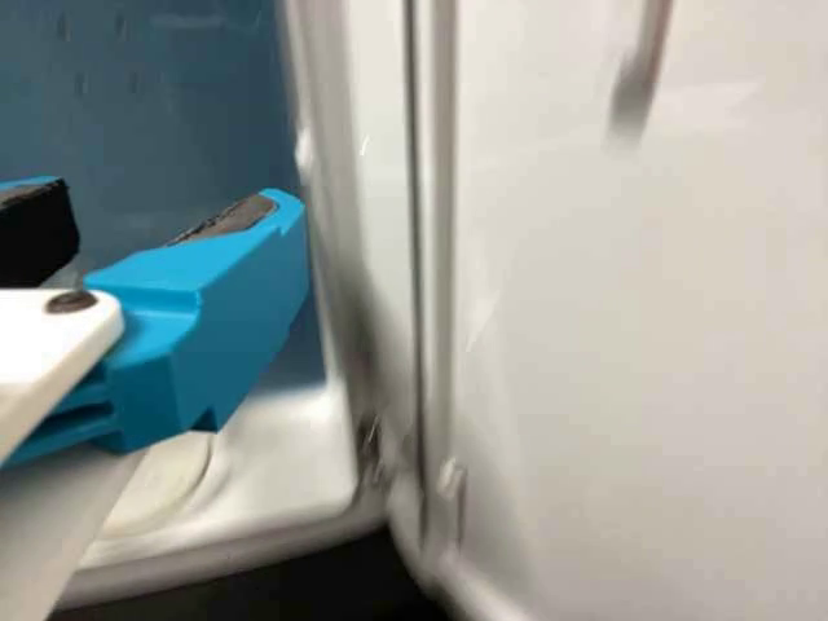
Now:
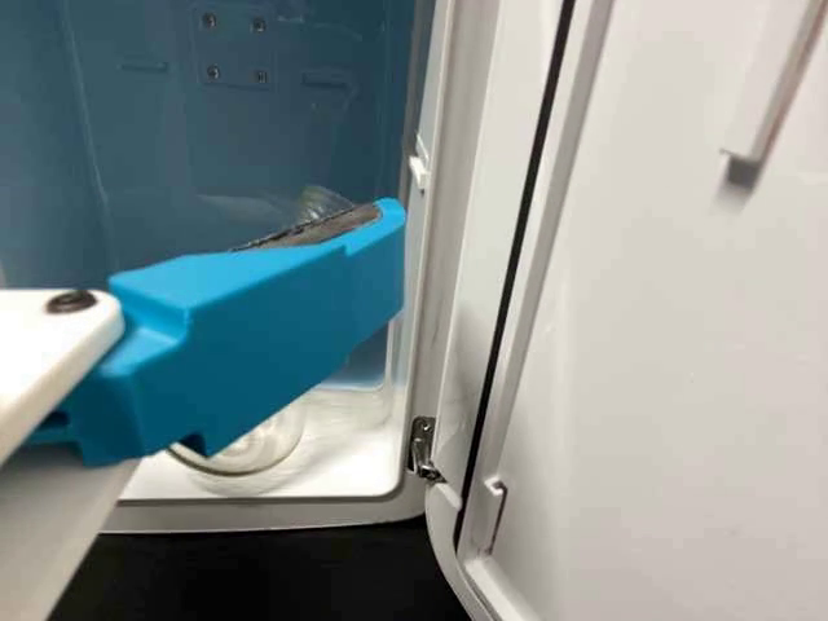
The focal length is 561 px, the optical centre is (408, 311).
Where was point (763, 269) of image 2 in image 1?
[670, 212]
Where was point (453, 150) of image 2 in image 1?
[330, 130]
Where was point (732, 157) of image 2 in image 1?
[615, 88]
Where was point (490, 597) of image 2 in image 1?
[468, 589]
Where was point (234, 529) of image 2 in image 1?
[192, 574]
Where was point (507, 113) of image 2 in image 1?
[376, 78]
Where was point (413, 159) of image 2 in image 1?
[295, 148]
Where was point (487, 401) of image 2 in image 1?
[423, 394]
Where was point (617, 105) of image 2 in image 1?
[486, 51]
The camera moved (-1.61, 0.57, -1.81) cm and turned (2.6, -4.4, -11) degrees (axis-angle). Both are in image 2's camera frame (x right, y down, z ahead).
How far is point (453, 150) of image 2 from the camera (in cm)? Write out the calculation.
In image 1: (330, 130)
Lens distortion: small
Corrected for the turn = (330, 130) rotated by (-2.6, 4.4, 11) degrees = (407, 151)
Shift in x = 407 - 453 = -46 px
Pixels from centre = 407 - 408 = -1 px
Depth = (focal length * move right - pixels from centre * move ahead) / shift = (561 * (-1.61) - (-1) * (-1.81)) / (-46) = (-903.21 - 1.81) / (-46) = -905.02 / (-46) = 19.7 cm
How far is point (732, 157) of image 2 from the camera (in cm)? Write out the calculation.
In image 1: (615, 88)
Lens distortion: small
Corrected for the turn = (615, 88) rotated by (-2.6, 4.4, 11) degrees = (699, 158)
Shift in x = 699 - 732 = -33 px
Pixels from centre = 699 - 408 = 291 px
Depth = (focal length * move right - pixels from centre * move ahead) / shift = (561 * (-1.61) - 291 * (-1.81)) / (-33) = (-903.21 - (-526.71)) / (-33) = -376.5 / (-33) = 11.4 cm
